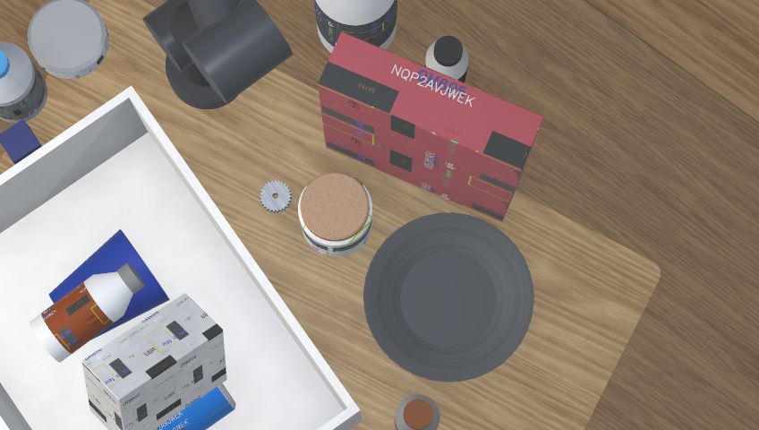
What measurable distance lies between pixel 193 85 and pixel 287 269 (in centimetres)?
22.2

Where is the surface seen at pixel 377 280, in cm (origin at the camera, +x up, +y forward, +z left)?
(-7.0, 212.3, 0.2)

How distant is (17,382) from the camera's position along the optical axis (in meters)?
2.120

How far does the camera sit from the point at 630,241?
2.148 m

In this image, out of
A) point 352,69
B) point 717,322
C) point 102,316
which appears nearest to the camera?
point 352,69

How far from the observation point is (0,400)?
2.022 m

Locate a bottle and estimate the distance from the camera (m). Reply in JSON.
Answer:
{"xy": [86, 311], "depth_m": 2.000}

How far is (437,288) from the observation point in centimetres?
213.6

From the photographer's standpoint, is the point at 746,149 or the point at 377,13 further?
the point at 746,149

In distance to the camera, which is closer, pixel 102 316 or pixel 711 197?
pixel 102 316

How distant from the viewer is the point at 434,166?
6.597 ft

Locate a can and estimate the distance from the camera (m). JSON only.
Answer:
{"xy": [68, 38], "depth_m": 2.150}

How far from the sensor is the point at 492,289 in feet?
7.005

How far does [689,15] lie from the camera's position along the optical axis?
2846mm

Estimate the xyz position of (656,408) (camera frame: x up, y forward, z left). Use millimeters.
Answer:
(-206, 2118, -295)

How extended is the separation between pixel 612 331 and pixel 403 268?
0.770 ft

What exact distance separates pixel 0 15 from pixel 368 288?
1.671 feet

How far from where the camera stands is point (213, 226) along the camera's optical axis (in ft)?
7.047

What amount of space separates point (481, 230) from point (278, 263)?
8.70 inches
